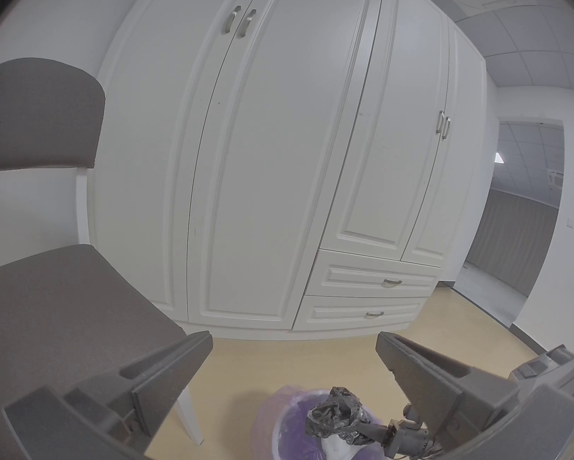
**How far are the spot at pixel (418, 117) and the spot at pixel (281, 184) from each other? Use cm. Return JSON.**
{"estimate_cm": 57.2}

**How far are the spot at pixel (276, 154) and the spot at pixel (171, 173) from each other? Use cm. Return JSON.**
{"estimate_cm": 28.4}

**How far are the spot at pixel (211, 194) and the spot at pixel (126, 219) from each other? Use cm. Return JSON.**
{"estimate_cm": 27.3}

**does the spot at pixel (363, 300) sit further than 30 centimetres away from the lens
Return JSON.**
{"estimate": true}

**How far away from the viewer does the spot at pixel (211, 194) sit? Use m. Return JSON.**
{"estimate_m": 0.471}

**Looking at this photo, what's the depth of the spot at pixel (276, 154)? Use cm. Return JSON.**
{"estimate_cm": 47.7}

